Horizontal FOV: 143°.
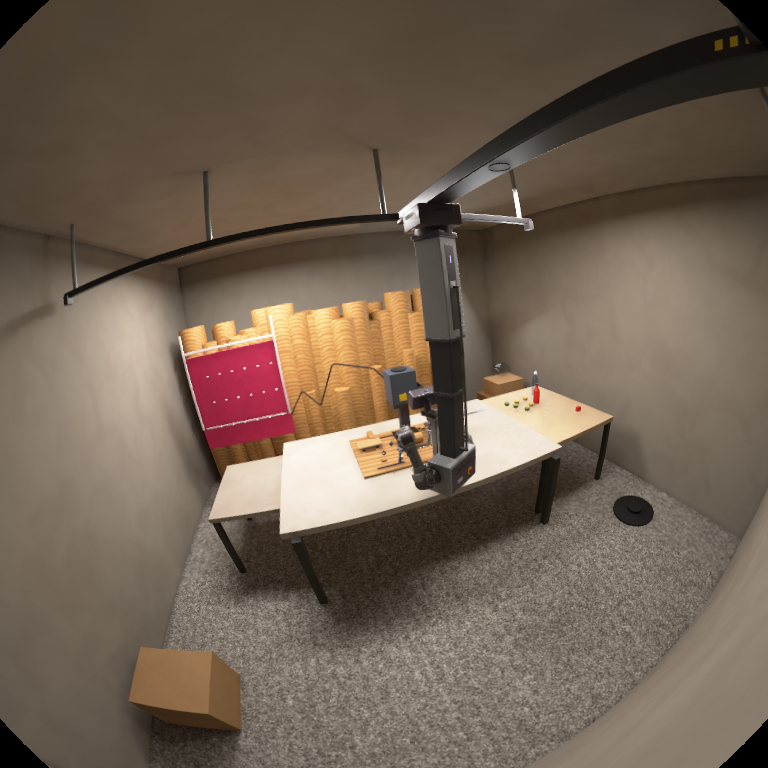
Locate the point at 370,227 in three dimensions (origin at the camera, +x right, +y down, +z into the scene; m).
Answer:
(-0.176, -2.038, 3.643)

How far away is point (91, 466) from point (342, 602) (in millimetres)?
1996

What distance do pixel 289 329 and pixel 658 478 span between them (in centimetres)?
417.4

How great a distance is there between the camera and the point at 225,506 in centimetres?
203.2

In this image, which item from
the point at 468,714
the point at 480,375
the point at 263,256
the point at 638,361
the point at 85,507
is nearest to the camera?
the point at 468,714

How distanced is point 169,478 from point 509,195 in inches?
172.04

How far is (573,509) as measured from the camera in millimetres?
2305

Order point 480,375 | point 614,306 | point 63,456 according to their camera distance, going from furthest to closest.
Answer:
point 480,375 → point 614,306 → point 63,456

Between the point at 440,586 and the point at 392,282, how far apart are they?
3.768 meters

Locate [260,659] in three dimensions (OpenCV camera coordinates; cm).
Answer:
(-80.9, 180.4, 131.7)

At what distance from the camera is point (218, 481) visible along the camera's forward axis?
140.78 inches

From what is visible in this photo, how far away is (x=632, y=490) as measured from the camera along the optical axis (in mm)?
2257

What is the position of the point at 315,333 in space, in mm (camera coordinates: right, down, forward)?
(-734, -541, 3208)

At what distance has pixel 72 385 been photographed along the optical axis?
1258 mm

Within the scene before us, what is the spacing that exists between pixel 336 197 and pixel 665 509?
414.7cm

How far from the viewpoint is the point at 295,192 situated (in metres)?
1.965

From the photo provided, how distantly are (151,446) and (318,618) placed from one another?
6.738 feet

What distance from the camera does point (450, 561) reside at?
82.43 inches

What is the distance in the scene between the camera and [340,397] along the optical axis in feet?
10.792

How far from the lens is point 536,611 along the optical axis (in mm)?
1471

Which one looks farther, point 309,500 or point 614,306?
point 614,306

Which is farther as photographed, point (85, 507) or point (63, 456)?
point (85, 507)

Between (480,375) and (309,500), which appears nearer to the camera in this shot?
(309,500)
